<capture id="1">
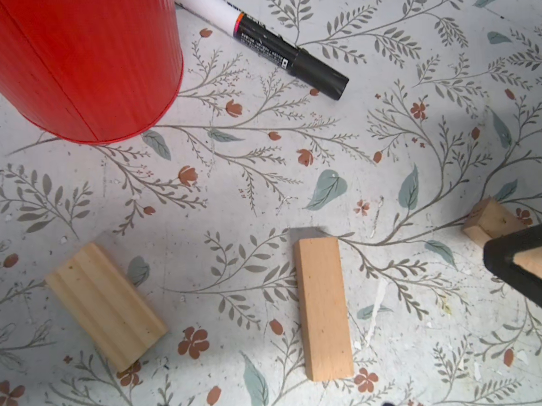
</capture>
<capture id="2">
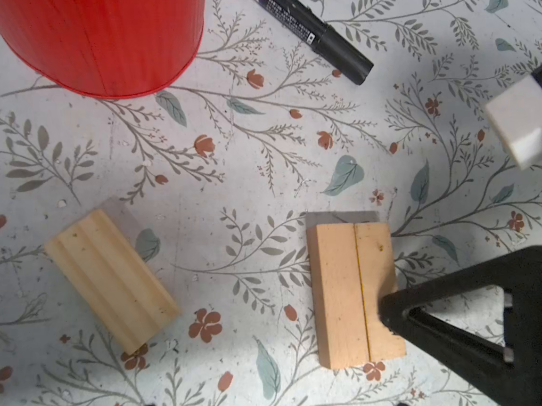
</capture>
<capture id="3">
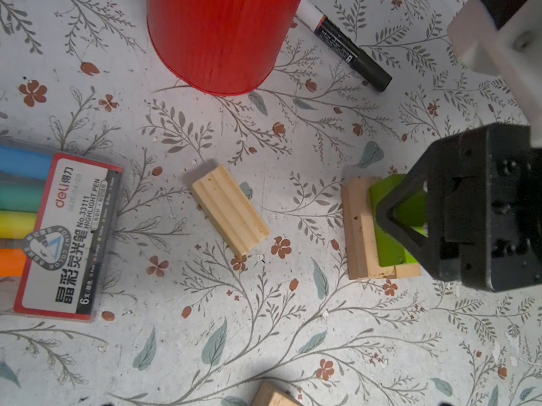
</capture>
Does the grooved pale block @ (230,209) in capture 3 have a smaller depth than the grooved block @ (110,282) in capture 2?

no

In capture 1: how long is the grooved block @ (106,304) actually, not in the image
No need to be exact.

6 centimetres

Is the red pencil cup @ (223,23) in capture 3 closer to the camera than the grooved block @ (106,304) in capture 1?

no

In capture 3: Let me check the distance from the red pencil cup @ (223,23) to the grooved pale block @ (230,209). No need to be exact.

11 centimetres

